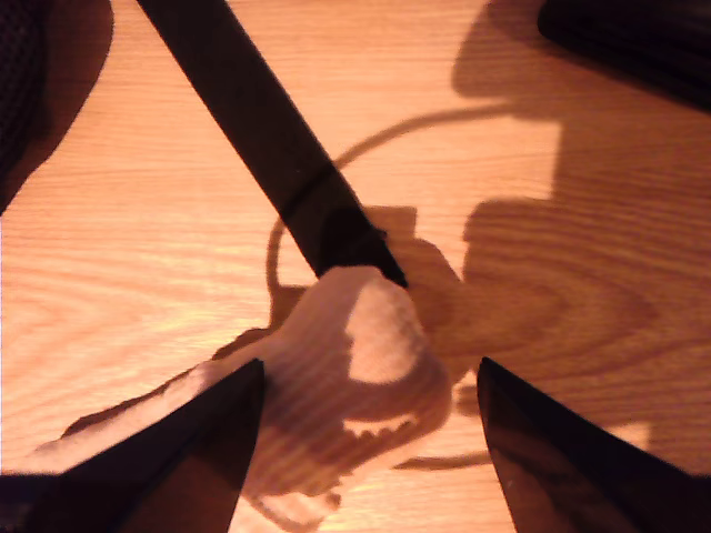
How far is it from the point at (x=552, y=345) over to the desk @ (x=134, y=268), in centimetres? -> 15.0
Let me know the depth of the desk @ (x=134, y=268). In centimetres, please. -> 18.4
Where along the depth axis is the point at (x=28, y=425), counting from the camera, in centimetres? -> 18.9
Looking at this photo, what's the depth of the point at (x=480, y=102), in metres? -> 0.171
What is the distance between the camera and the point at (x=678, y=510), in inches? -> 2.4
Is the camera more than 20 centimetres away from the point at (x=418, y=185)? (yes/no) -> no
